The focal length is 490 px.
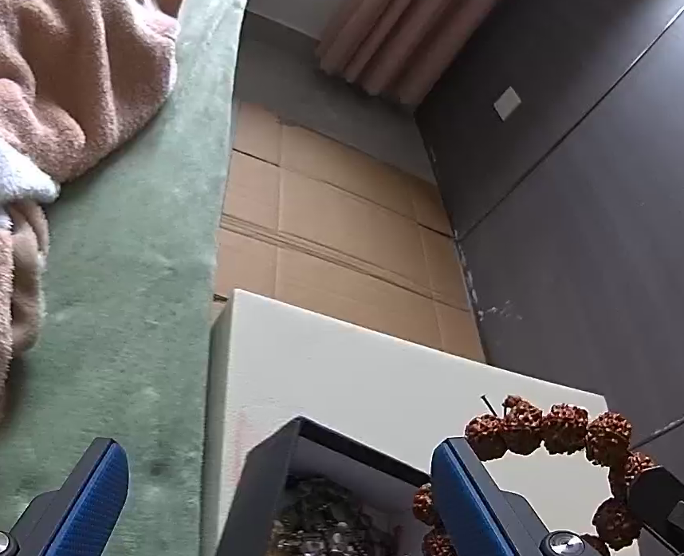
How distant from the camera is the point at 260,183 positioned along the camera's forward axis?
1.115 metres

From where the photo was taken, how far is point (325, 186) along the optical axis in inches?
48.96

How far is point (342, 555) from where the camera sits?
218mm

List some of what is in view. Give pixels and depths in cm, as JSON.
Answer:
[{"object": "small black box", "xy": [273, 477], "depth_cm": 19.6}, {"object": "green bed", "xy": [130, 317], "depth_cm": 25.9}, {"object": "white table", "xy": [353, 357], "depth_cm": 33.5}]

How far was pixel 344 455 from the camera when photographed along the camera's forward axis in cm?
22.8

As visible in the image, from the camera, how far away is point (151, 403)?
0.237 meters

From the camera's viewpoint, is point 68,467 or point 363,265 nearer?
point 68,467

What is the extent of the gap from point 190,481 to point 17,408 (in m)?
0.096

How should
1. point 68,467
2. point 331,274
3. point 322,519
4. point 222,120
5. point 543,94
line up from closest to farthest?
point 68,467 → point 322,519 → point 222,120 → point 331,274 → point 543,94

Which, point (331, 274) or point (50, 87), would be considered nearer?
point (50, 87)

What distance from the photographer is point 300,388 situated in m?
0.295

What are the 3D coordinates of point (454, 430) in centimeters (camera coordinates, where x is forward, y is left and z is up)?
(34.9, -8.6, -11.2)

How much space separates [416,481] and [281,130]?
119.1 cm

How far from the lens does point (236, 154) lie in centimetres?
113.2

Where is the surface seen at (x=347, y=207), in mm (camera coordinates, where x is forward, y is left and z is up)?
(1237, -17, 177)

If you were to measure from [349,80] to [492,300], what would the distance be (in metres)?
0.890

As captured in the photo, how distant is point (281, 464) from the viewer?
19.7 centimetres

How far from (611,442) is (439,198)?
1430mm
